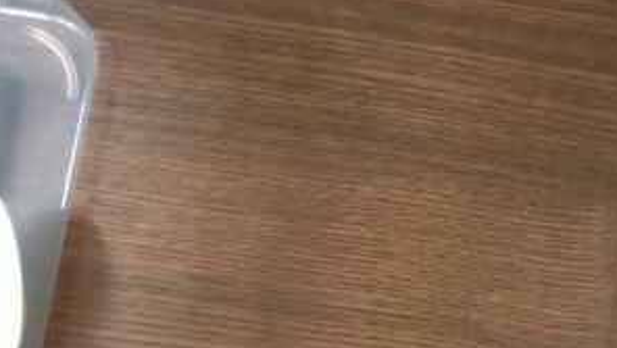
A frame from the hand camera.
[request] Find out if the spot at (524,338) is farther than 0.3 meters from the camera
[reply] nope
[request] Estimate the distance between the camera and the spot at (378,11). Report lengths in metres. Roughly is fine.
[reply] Roughly 0.24 meters from the viewpoint.
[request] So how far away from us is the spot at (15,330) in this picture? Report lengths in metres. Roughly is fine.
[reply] 0.21 meters or so.
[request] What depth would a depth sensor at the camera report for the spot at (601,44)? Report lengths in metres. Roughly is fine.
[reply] Roughly 0.23 meters.
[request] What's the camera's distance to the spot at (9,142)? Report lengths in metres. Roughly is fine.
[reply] Roughly 0.24 meters.
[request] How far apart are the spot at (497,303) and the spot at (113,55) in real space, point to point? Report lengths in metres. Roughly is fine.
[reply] It comes to 0.16 meters.
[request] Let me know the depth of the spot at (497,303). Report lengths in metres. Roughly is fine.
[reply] Close to 0.22 meters.
